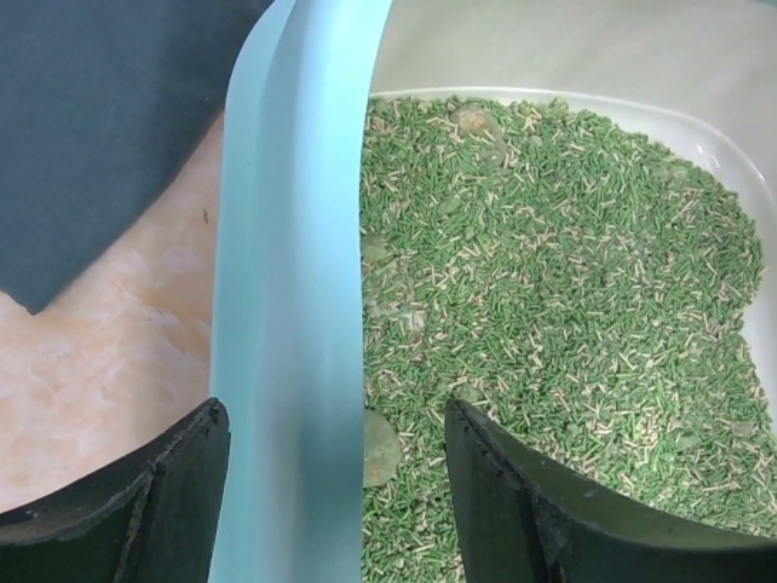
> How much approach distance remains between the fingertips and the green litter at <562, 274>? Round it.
Approximately 0.15 m.
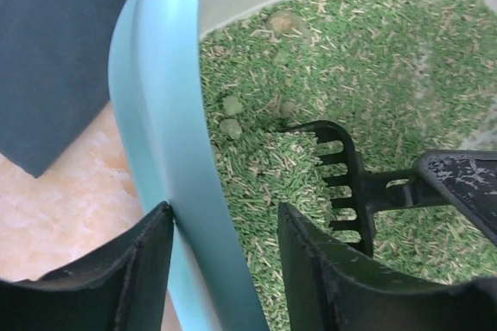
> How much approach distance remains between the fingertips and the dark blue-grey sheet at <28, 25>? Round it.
Approximately 0.14 m.
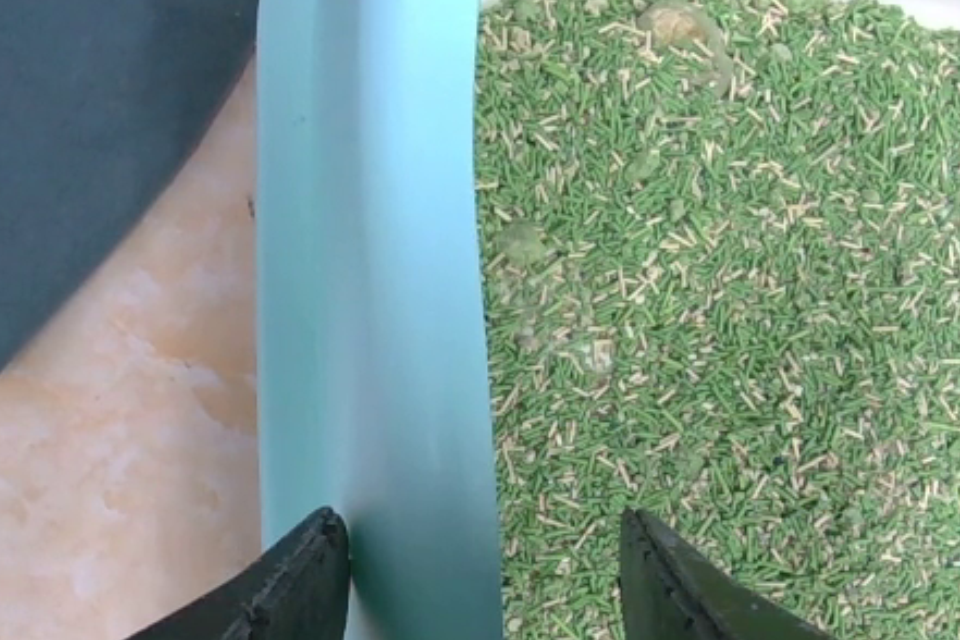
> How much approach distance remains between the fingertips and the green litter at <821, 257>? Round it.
Approximately 0.15 m.
